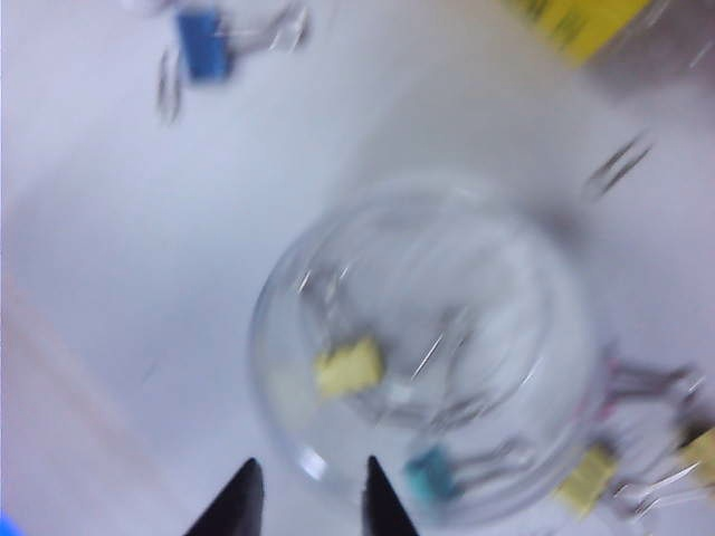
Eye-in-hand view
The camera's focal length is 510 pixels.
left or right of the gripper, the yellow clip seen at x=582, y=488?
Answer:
Right.
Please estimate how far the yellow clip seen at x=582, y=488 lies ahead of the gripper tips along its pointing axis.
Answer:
Roughly 6.3 centimetres.
